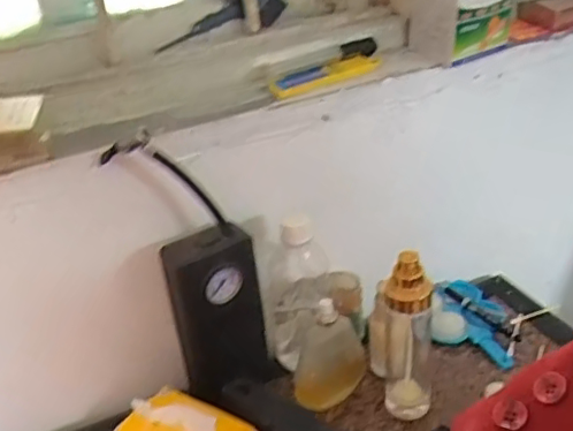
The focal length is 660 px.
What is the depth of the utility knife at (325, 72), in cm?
67.5
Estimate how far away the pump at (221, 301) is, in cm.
65.0
